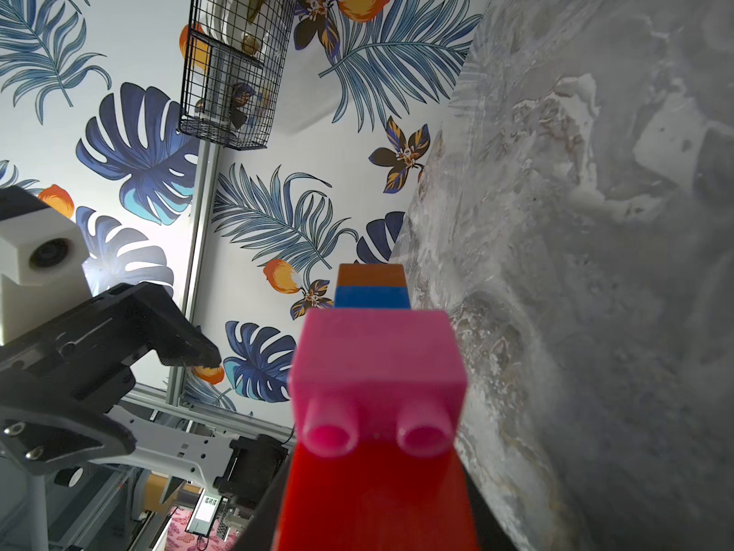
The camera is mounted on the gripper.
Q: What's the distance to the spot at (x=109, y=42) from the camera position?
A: 54 centimeters
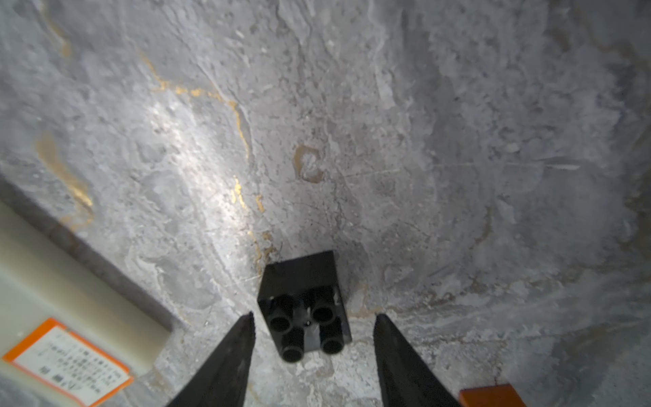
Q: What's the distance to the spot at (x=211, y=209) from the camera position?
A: 9 centimeters
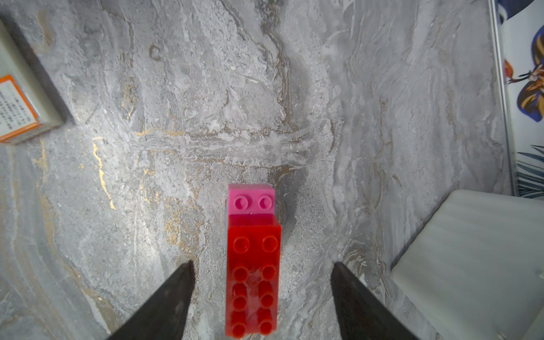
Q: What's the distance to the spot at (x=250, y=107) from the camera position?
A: 22 centimeters
